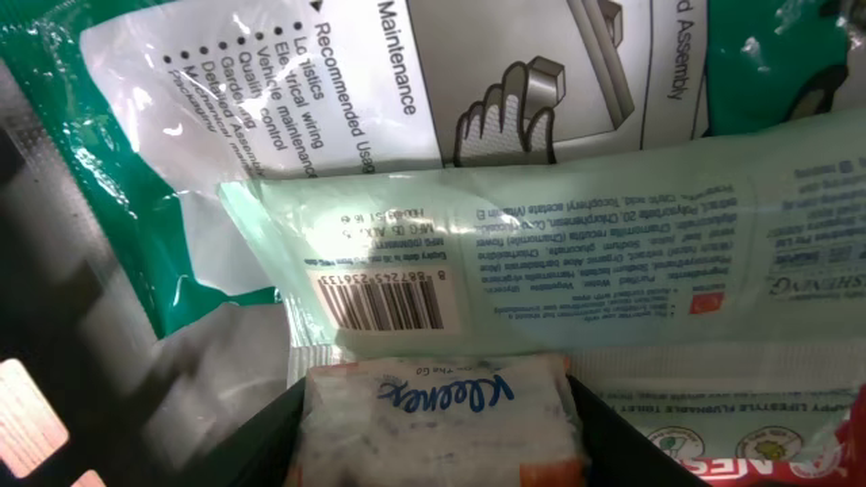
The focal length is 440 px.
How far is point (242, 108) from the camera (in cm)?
8.0
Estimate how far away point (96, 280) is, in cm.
10.8
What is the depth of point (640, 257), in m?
0.073
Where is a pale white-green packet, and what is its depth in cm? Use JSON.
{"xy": [686, 244], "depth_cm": 7.1}
